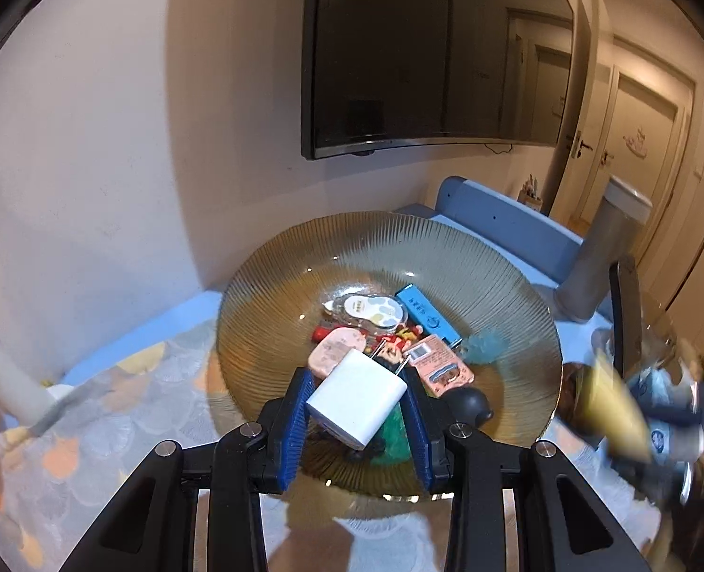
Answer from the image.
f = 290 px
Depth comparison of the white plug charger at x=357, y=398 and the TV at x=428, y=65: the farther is the TV.
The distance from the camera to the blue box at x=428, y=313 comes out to 275 millimetres.
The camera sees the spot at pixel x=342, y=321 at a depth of 268 millimetres.
